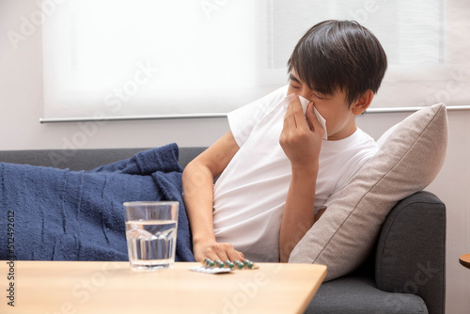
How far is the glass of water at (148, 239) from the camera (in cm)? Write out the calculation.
Endpoints: (151, 201), (151, 269)
True size ≈ 8.5 cm
Size in the image = 269 - 201 = 68 px
Focal length ≈ 520 px
Depth = focal length × true size / size in the image = 520 × 8.5 / 68 = 65.0 cm
